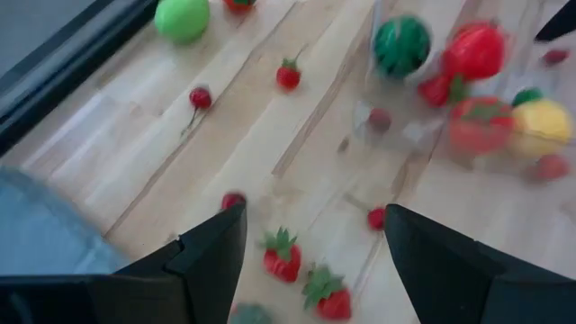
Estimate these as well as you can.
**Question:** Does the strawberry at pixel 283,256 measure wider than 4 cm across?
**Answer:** No

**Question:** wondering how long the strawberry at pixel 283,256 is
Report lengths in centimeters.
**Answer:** About 4.2 cm

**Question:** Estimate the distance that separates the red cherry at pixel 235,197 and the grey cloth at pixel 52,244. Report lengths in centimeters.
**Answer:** About 15.5 cm

